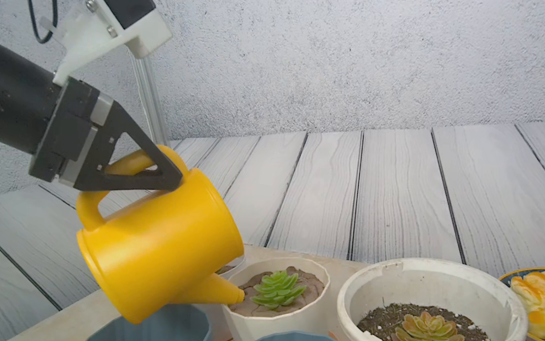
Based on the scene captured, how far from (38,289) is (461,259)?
32.03 inches

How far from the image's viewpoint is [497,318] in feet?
0.963

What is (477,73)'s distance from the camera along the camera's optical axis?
0.588m

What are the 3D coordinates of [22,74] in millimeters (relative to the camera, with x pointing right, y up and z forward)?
(-162, 55, 249)

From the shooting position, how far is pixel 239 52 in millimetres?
818

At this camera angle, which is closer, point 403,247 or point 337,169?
point 403,247

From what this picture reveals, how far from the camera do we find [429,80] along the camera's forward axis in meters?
0.626

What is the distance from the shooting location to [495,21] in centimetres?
56.0

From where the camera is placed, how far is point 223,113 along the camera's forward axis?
89.3cm

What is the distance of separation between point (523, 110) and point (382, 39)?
268mm

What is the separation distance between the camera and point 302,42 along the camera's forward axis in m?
0.733

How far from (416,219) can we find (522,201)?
0.161 meters

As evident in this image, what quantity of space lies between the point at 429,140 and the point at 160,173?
1.531 ft

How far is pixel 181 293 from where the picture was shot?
31.5 centimetres

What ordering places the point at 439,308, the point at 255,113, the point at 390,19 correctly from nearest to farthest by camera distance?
the point at 439,308 < the point at 390,19 < the point at 255,113

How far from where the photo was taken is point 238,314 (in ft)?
1.245

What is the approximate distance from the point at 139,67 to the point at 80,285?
1.627 feet

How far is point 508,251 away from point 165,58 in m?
0.855

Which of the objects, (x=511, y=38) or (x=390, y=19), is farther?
(x=390, y=19)

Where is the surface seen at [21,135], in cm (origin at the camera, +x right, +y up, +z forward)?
(-16.9, 1.9, 25.2)

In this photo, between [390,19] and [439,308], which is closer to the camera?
[439,308]

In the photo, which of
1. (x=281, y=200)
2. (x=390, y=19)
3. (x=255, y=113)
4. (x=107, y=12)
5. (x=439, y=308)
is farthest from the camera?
(x=255, y=113)

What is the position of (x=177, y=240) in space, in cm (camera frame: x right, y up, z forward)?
(-8.2, -5.9, 29.8)
